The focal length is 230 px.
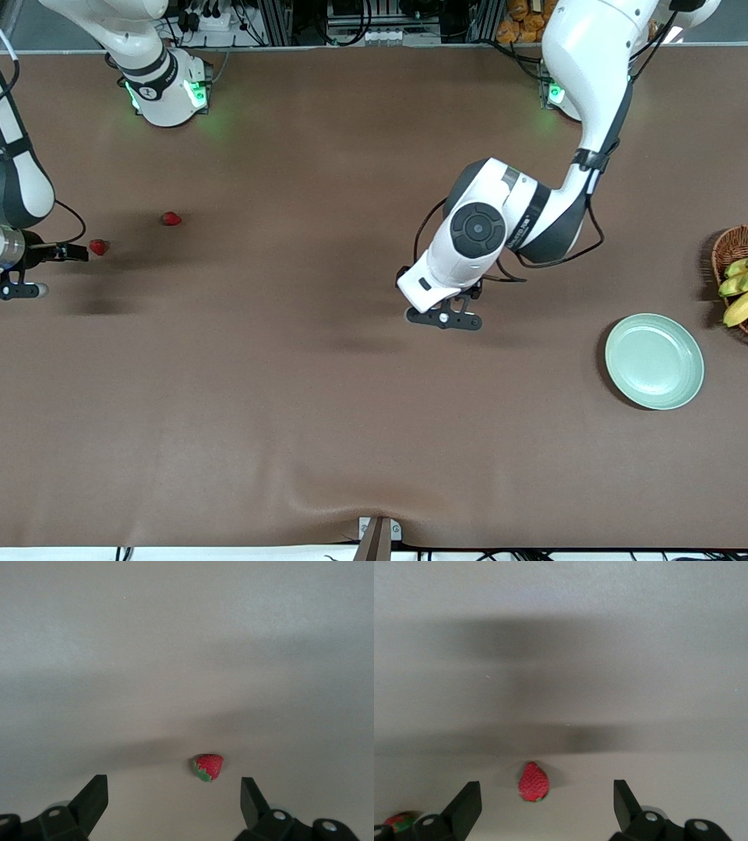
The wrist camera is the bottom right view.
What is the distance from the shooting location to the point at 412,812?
26.7cm

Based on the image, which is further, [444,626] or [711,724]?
[711,724]

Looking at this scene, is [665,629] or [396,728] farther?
[396,728]

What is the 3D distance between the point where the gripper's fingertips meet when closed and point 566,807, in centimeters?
11.4

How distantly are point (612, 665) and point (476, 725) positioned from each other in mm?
137

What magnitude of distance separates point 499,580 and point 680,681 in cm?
16.6

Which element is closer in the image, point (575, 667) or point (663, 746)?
point (575, 667)

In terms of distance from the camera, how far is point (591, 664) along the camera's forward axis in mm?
188

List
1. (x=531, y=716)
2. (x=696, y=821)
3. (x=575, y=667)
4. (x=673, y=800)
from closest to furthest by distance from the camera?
(x=696, y=821)
(x=575, y=667)
(x=531, y=716)
(x=673, y=800)

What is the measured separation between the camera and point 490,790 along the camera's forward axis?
0.822 ft

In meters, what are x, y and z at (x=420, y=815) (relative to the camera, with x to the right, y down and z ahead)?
(-0.170, 0.137, 0.269)

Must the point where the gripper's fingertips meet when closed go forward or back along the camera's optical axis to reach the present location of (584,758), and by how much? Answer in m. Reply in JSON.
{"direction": "forward", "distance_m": 0.066}

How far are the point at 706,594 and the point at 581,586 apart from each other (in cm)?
9.2

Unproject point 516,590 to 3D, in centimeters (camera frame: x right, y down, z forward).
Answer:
(-3.4, -8.2, 16.5)

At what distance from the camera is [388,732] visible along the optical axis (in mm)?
219

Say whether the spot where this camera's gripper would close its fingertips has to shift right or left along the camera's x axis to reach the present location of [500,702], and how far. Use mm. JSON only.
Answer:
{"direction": "left", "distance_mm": 46}

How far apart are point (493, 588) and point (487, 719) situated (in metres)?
0.113

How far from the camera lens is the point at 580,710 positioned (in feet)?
0.678

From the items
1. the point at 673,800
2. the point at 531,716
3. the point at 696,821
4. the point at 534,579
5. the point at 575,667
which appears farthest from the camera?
the point at 673,800

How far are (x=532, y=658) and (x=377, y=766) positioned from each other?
0.207 meters

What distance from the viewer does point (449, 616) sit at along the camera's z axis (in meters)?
0.173

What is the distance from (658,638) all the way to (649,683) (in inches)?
1.49

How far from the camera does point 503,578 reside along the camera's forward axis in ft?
0.532

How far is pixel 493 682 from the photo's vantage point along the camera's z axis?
0.645 ft

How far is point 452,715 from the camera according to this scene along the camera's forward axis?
21.1 centimetres

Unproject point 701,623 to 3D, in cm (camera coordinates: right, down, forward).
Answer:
(10.7, -6.0, 17.2)

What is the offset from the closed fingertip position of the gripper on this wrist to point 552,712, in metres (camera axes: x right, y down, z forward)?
(0.001, -0.051, 0.044)
